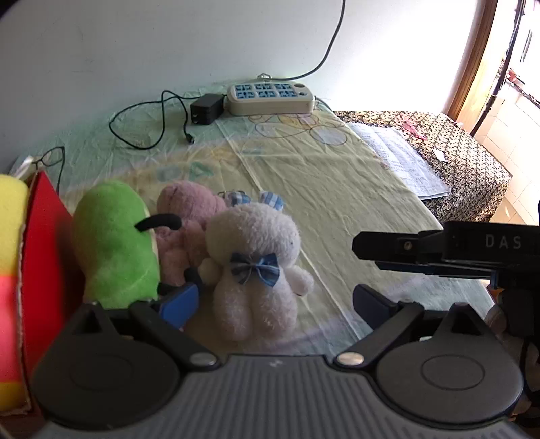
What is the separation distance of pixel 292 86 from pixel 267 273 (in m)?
0.428

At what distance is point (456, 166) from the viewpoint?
65.2cm

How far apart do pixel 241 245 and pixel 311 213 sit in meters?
0.131

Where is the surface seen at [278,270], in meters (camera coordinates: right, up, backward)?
(0.000, -0.036, -0.197)

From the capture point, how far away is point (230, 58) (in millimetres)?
496

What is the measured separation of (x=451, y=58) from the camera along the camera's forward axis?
0.700 m

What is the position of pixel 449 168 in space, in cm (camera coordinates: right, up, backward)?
(53.2, 17.5, -63.8)

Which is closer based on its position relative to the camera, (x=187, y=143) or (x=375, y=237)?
(x=375, y=237)

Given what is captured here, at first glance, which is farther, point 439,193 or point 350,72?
point 350,72

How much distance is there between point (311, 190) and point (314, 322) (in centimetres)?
17.2

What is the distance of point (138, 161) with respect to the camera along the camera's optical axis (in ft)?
1.121

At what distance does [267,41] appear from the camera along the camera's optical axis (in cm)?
49.4

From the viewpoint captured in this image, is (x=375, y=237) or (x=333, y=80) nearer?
(x=375, y=237)

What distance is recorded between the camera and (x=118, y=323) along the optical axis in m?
0.077

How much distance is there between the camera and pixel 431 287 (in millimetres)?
246

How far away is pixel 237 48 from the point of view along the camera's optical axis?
0.484 meters

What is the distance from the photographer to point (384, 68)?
0.675m

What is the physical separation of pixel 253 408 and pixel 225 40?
24.79 inches

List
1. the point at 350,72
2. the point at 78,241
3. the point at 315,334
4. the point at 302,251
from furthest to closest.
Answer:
the point at 350,72
the point at 302,251
the point at 315,334
the point at 78,241

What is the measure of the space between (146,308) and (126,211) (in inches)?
3.97

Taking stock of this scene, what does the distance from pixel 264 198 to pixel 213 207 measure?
0.201ft

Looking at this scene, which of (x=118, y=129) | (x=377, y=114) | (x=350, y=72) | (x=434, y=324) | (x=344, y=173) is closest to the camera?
(x=434, y=324)

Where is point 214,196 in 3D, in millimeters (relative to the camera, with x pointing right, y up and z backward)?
(-67, 29, -256)
